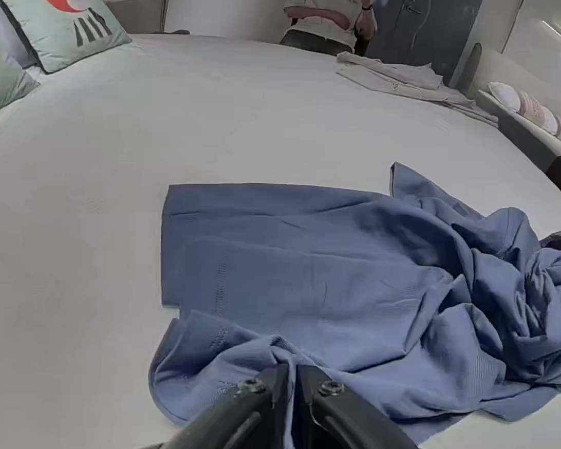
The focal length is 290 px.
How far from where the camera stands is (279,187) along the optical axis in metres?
0.277

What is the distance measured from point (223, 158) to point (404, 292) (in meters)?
0.236

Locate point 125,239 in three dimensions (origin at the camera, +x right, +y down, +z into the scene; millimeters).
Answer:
(-127, 10, 219)

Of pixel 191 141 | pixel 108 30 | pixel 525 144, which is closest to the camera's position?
pixel 191 141

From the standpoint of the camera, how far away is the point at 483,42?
2051 mm

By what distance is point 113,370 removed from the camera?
0.144 m

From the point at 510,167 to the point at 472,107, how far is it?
47.8cm

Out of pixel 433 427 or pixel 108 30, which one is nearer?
pixel 433 427

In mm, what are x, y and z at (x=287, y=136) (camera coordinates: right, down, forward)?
(9, -122, 394)

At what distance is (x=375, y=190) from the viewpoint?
0.331m

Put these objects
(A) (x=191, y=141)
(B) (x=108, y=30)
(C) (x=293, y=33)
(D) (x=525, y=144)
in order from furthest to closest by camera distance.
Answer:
(D) (x=525, y=144) → (C) (x=293, y=33) → (B) (x=108, y=30) → (A) (x=191, y=141)

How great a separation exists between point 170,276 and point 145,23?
2437mm

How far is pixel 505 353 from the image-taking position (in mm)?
173

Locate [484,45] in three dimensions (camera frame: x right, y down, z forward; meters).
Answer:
(1.902, -1.784, 2.016)

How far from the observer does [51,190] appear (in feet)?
0.814

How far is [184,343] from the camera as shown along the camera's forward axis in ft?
0.502

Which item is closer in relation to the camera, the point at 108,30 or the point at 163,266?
the point at 163,266

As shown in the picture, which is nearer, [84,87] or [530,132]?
[84,87]

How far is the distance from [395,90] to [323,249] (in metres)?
0.719

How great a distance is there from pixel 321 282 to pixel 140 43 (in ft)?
3.468

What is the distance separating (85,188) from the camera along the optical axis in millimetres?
257

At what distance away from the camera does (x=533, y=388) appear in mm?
157

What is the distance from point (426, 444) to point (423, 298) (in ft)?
0.358
